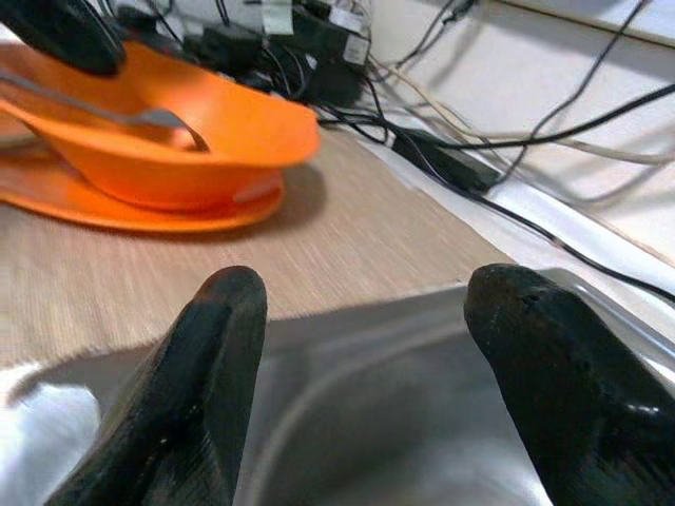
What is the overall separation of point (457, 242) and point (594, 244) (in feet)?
0.56

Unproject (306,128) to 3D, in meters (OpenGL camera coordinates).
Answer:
(-0.022, 0.084, -0.295)

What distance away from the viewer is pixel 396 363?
0.24m

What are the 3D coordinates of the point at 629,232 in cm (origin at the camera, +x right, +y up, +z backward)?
(28.9, 1.6, -42.2)

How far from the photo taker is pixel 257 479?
6.22 inches

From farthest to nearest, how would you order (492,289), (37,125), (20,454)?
(37,125) → (20,454) → (492,289)

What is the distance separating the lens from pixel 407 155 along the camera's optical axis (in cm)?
54.6

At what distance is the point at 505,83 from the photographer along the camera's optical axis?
503 mm

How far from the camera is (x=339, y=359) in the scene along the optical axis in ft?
0.68

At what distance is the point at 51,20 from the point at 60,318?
0.431 ft

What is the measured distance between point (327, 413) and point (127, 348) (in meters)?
0.10

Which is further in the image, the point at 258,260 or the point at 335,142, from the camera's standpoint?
the point at 335,142

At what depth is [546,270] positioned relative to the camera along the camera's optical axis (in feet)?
1.26

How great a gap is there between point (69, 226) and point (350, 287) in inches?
6.11

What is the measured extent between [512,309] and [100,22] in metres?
0.22

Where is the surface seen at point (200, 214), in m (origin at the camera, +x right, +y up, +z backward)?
(-0.078, 0.020, -0.243)

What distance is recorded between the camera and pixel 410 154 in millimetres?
541

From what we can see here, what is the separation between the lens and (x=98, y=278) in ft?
0.64

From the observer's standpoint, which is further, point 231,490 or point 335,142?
point 335,142

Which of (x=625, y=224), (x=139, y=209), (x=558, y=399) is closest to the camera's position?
(x=558, y=399)

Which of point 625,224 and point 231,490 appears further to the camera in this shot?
point 625,224

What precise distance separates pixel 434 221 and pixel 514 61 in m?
0.25

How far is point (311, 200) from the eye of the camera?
0.34 m
